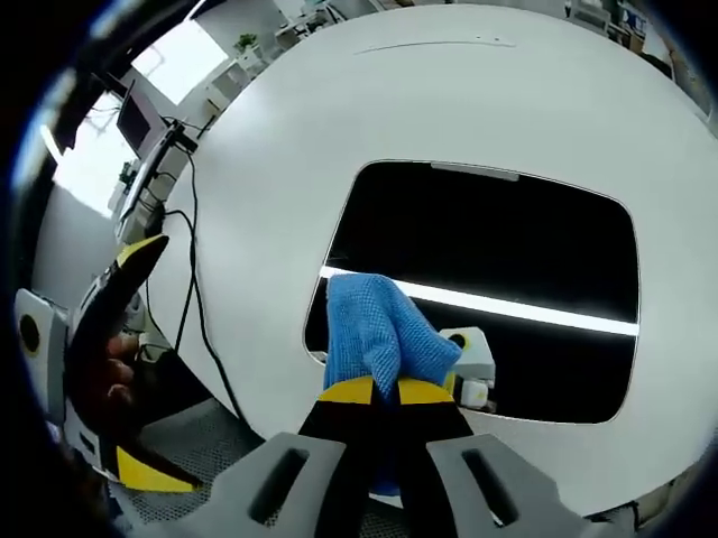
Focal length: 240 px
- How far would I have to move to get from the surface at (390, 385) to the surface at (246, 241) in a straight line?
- Just about 197 mm.
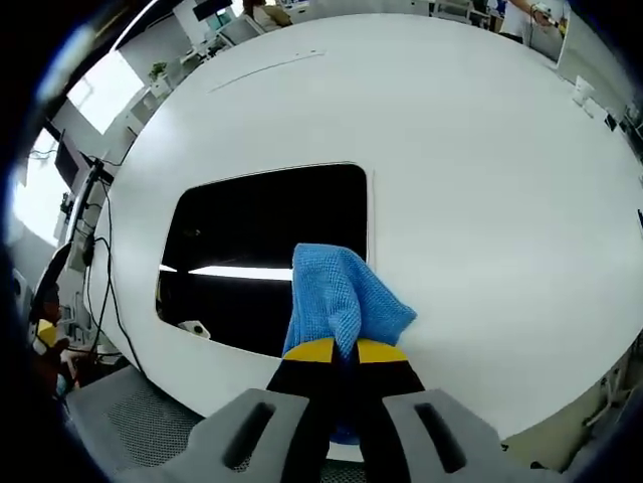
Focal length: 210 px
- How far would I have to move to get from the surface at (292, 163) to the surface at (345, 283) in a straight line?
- Just about 134 mm.
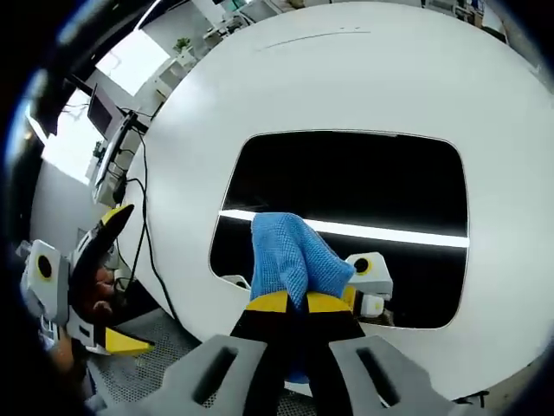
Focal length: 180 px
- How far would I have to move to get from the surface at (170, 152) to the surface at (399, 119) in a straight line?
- Just about 371 mm.
